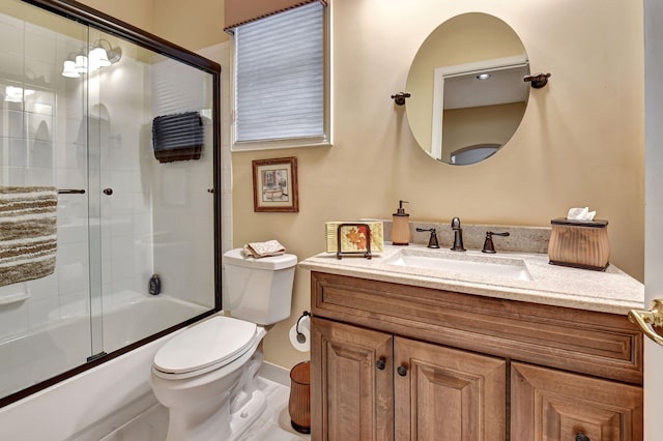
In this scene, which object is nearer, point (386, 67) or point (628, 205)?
point (628, 205)

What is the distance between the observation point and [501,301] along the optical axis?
0.83m

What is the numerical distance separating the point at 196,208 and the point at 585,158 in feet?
7.14

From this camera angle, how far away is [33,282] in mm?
1704

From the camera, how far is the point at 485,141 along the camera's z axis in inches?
52.6

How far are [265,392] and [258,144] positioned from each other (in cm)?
151

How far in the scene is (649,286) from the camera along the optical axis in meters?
0.57

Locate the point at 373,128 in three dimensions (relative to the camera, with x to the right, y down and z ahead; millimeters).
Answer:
(216, -472, 1570)

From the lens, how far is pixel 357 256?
120cm

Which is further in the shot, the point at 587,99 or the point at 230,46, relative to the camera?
the point at 230,46

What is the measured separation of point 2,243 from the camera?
1.33 metres

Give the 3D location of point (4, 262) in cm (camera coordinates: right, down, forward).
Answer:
(-144, 18, 134)

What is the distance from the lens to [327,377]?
112cm

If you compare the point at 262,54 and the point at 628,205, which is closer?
the point at 628,205

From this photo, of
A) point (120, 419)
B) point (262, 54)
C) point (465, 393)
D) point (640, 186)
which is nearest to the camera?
point (465, 393)

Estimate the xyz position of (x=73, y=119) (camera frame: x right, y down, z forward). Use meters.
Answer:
(-1.55, -0.61, 1.83)

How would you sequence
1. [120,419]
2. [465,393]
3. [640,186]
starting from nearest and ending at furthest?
[465,393] < [640,186] < [120,419]

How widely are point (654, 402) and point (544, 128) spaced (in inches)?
39.7

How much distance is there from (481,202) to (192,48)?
2250 millimetres

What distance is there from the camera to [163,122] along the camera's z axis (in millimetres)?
2154

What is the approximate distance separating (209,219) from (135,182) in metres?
0.60

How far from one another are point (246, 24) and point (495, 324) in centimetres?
206

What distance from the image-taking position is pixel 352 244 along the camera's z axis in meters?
1.22
